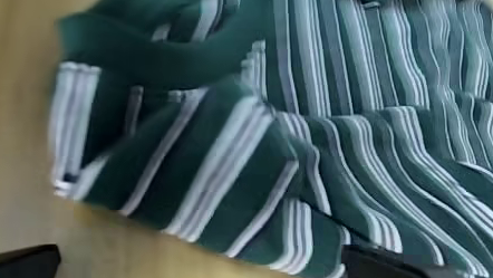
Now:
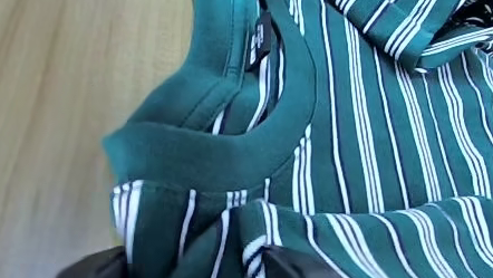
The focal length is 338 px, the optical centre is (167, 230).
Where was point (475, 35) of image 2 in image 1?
out of view
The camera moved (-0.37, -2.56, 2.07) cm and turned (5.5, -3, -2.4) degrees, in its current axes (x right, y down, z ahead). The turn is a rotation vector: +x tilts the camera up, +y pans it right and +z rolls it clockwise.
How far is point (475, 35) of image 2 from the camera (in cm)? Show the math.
In image 1: out of view, so can't triangulate
Estimated depth ≈ 20.6 cm
